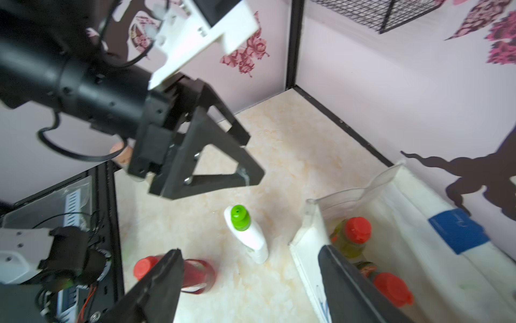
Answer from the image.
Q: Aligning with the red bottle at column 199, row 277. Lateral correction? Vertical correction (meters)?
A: left by 0.090; down by 0.225
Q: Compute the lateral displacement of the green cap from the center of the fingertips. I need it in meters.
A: left by 0.017
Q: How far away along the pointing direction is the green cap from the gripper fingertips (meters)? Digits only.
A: 0.132
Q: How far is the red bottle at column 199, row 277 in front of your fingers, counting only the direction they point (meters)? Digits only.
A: 0.127
